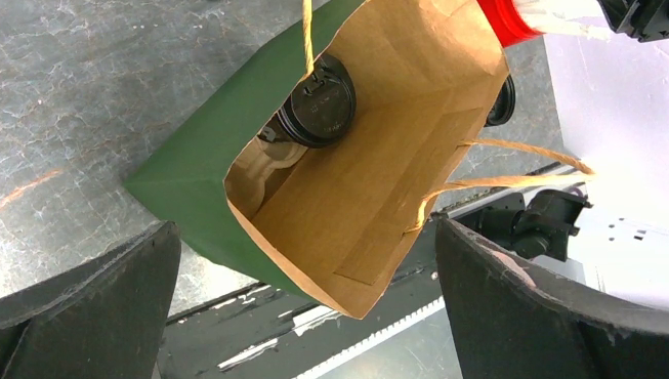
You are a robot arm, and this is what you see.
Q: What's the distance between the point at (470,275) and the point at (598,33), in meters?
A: It's about 0.494 m.
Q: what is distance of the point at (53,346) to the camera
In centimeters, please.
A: Roughly 7.4 cm from the viewpoint.
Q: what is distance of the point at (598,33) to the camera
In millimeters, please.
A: Estimated at 493 mm.
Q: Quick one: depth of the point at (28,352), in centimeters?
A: It's about 6.7 cm away.
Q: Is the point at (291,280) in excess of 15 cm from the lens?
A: Yes
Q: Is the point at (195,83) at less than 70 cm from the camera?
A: Yes
